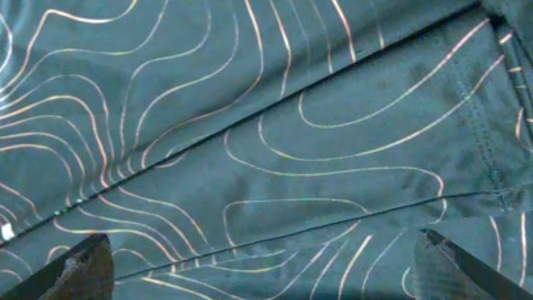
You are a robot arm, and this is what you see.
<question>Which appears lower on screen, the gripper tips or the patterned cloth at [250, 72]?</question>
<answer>the gripper tips</answer>
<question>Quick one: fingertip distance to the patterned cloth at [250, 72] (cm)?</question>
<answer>12</answer>
